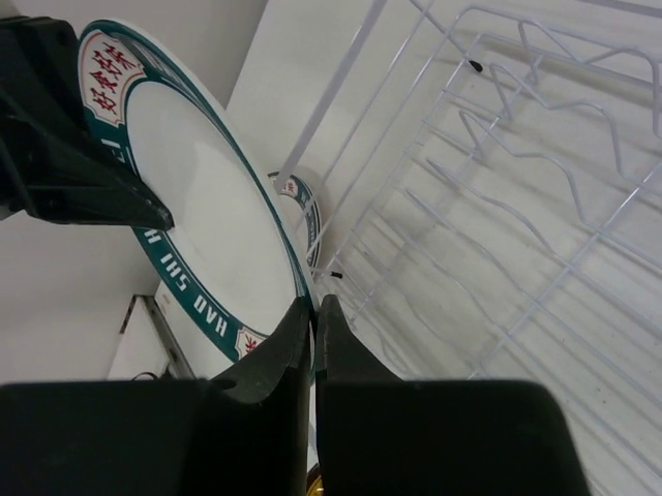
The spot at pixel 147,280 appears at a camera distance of 81.3 cm.
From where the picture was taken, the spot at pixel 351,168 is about 43.5 cm away.
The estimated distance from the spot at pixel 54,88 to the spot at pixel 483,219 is 29.6 cm.
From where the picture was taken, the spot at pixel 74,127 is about 21.8 cm away.
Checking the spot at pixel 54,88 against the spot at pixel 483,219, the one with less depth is the spot at pixel 54,88.
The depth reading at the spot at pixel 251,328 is 22.7 cm.
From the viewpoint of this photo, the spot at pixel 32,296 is 69.2 cm away.
